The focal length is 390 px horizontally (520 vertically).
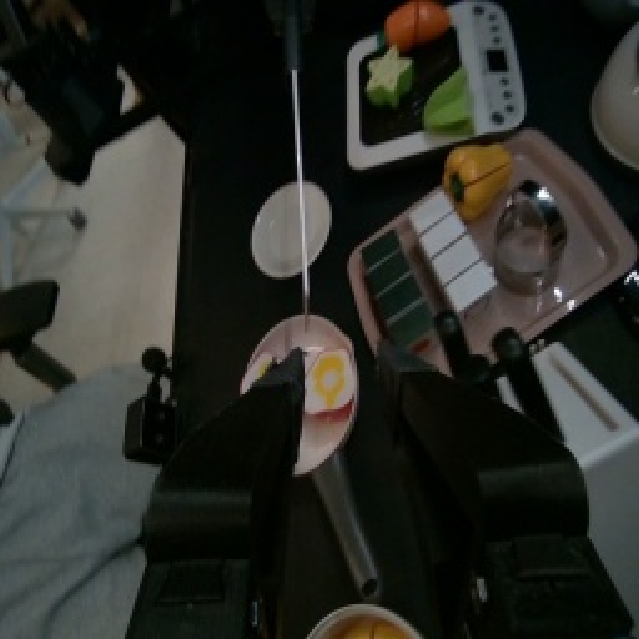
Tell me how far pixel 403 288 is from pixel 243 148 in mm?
286

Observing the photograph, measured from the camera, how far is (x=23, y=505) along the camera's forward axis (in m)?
0.607

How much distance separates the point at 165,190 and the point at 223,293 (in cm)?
144.6

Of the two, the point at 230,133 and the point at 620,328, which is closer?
the point at 620,328

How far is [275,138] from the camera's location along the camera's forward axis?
0.494 m

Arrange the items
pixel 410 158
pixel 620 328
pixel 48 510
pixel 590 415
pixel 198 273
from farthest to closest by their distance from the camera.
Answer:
1. pixel 48 510
2. pixel 198 273
3. pixel 410 158
4. pixel 620 328
5. pixel 590 415

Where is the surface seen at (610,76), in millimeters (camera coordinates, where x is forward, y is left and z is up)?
(333, -247, 155)

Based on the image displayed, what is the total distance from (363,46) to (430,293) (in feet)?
0.775

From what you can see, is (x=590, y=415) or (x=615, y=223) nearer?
(x=590, y=415)

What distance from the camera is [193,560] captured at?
71 millimetres

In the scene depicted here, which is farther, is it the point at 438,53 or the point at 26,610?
the point at 26,610

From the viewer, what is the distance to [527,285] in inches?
12.49

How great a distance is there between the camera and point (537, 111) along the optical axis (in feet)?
1.245

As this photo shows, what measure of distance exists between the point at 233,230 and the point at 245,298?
0.076 metres

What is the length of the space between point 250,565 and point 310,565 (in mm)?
275

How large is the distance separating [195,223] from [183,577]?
0.464 meters

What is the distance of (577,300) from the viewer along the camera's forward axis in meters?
0.304

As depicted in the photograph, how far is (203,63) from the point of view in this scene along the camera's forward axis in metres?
0.598

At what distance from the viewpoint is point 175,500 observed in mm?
72

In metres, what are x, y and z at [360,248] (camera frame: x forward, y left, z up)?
(0.388, -0.038, 0.051)

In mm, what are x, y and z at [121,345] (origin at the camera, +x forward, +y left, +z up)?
(1478, 761, -80)

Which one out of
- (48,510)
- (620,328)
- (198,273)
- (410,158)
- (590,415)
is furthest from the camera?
(48,510)

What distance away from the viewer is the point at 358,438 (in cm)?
34.3
